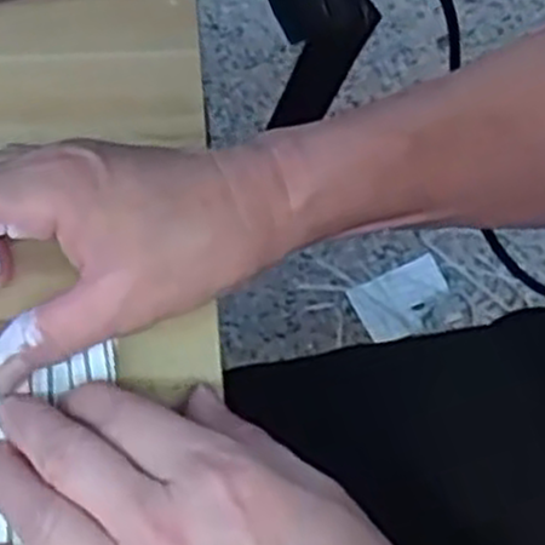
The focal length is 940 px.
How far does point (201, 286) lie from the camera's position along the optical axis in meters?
0.31

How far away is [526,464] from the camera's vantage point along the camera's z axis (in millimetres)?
450

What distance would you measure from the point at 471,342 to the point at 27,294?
24.9 cm

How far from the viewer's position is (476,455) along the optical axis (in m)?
0.46

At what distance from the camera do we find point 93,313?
1.013 ft

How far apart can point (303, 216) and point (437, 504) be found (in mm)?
184

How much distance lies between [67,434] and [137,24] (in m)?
0.20

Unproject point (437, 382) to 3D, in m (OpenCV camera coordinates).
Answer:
(0.078, 0.051, 0.488)

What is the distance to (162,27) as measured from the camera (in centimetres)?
40.8

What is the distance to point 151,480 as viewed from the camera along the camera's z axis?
0.28 m

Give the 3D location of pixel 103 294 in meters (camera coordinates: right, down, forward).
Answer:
(-0.055, 0.007, 0.306)

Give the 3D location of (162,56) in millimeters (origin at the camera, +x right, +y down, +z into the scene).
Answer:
(-47, -93, 400)

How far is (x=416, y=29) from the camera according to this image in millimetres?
1390

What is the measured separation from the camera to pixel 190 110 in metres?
0.39

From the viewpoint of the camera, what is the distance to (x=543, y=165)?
0.34 metres
